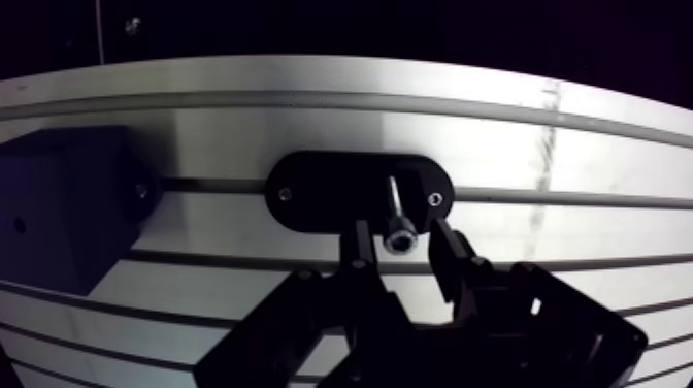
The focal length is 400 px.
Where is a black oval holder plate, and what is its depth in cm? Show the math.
Pixel: (319, 191)
Endpoints: (265, 190), (452, 197)
Apparent span = sqrt((452 - 265)**2 + (197 - 190)**2) = 187 px
Real span ~ 10.3 cm
Depth = focal length * real span / apparent span = 400 * 10.3 / 187 = 22.0 cm
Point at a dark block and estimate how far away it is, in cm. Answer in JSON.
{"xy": [58, 222], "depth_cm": 15.5}
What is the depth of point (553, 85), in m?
0.20
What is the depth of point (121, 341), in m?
0.27
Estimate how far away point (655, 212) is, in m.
0.23
